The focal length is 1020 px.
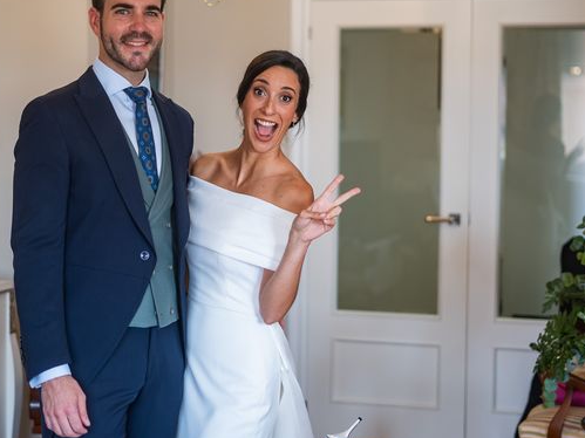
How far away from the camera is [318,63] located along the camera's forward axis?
5.15 metres

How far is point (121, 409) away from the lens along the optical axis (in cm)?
226

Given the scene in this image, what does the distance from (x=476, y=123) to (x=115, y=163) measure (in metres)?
3.13

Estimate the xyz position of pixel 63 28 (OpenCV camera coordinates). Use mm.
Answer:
(-912, -760, 4072)

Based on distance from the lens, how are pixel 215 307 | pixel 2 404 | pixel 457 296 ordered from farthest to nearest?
1. pixel 457 296
2. pixel 2 404
3. pixel 215 307

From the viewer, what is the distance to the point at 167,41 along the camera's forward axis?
5.20m

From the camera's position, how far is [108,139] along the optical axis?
222cm

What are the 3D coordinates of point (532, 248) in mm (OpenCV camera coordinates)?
(1179, 147, 5061)

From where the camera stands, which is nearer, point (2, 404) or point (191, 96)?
point (2, 404)

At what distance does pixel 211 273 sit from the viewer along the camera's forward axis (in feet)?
8.75

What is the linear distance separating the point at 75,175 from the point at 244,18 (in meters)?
3.15

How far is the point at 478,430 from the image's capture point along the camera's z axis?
5.06 meters

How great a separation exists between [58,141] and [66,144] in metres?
0.02

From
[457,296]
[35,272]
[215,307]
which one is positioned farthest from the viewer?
[457,296]

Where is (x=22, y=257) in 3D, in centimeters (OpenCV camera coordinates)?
(-57, 8, 214)

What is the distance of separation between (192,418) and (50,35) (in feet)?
6.74

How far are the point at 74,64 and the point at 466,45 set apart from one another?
197cm

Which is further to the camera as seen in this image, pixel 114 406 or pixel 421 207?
pixel 421 207

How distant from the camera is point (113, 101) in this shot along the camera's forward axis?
7.60 feet

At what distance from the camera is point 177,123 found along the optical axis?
2.48 metres

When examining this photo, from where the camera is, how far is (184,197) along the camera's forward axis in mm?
2387

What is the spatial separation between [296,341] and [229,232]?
2.63 meters
